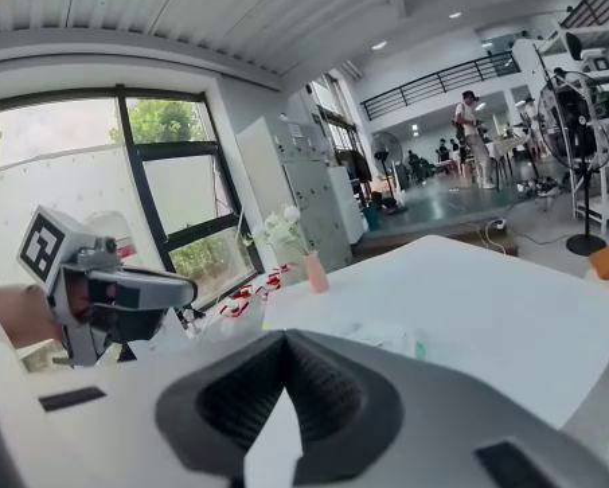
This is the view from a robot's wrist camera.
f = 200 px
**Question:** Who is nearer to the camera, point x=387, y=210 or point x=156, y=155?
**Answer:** point x=156, y=155

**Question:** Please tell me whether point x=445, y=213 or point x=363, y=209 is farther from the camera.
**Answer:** point x=363, y=209

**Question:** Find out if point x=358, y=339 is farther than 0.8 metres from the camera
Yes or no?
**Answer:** No.

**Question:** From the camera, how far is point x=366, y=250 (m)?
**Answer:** 2.59

